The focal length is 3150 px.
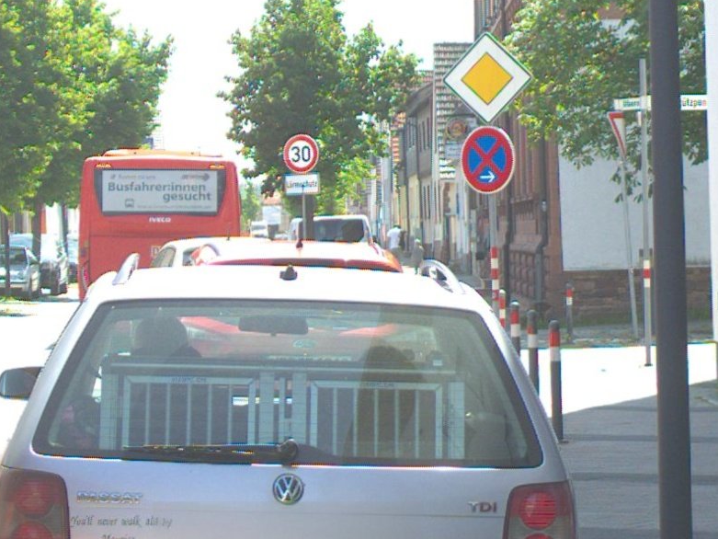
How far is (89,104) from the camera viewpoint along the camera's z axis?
7317cm

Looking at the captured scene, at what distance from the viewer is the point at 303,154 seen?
163 feet

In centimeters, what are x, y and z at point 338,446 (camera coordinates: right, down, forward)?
(-5, 46, 830)

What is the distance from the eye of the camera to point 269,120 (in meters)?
51.0

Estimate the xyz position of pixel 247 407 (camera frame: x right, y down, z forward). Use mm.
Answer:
(-305, 374, 8620)

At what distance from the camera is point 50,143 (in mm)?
74788

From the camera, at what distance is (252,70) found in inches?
1971

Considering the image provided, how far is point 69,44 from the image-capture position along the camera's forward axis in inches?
2917

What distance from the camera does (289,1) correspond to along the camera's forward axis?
169ft

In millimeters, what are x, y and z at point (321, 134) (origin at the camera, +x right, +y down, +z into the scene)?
(-593, -2113, 49909)

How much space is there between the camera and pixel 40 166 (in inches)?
2921

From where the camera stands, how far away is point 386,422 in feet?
26.7

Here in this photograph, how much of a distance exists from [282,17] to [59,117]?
2318 cm
